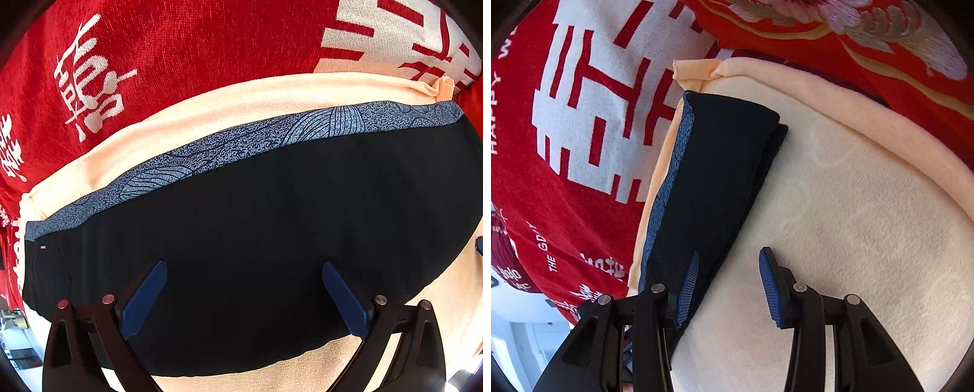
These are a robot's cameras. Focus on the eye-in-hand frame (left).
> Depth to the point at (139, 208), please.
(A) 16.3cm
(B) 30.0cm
(A) 16.3cm
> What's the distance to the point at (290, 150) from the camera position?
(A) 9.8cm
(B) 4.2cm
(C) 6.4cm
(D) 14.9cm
(D) 14.9cm
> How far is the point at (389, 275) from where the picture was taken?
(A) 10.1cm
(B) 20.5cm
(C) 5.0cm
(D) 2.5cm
(A) 10.1cm
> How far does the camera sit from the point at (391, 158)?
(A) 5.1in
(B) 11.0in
(A) 5.1in
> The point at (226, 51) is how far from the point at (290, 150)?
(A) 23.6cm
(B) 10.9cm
(B) 10.9cm
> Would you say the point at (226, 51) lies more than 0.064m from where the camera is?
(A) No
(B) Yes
(B) Yes
